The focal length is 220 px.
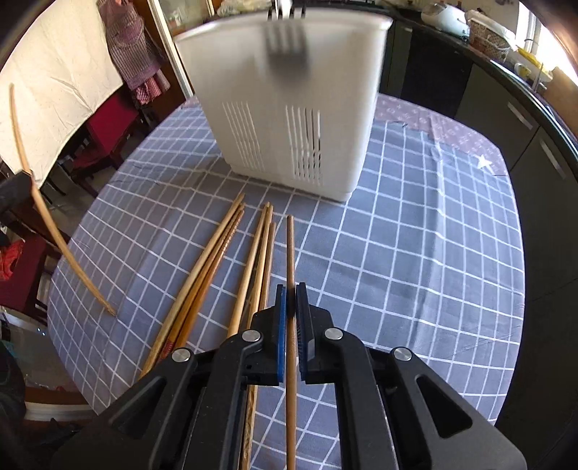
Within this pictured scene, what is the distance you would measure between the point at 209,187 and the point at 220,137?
2.47 inches

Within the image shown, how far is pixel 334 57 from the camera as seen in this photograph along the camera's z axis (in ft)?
0.271

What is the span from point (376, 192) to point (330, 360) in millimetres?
174

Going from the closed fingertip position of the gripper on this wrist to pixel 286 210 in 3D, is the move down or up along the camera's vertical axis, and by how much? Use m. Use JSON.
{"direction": "up", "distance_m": 0.062}

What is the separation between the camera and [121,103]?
33.21 inches

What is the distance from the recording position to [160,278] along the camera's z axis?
0.607ft

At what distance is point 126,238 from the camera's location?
0.697ft

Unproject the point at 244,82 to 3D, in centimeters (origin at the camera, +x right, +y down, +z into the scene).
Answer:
(-2.8, -10.1, 11.7)

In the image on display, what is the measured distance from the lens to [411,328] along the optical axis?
0.470ft

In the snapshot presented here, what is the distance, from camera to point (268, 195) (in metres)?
0.212

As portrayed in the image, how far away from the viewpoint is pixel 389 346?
0.141 m

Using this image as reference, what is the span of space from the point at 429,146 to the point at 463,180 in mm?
62

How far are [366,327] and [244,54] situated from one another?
0.202 meters

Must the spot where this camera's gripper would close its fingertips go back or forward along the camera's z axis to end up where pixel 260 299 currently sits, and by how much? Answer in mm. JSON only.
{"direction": "forward", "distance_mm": 37}

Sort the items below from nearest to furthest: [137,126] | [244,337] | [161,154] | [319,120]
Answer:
[244,337]
[319,120]
[161,154]
[137,126]

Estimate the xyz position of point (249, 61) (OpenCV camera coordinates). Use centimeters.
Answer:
(-2.2, -10.5, 10.0)

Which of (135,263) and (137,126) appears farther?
(137,126)

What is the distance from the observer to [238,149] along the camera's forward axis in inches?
7.45

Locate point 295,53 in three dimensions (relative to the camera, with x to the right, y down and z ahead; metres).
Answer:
(0.005, -0.098, 0.088)

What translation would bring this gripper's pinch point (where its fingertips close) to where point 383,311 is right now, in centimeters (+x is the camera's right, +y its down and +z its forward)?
(7.3, 1.9, 2.4)

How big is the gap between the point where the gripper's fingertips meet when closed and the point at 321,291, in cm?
4.5

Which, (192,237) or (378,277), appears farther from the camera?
(192,237)

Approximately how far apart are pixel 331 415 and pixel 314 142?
0.648ft

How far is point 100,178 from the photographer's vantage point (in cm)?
136.3

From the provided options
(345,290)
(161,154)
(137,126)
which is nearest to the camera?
(345,290)

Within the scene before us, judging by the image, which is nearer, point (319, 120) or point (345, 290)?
point (319, 120)

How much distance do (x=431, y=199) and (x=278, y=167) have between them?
15.8 centimetres
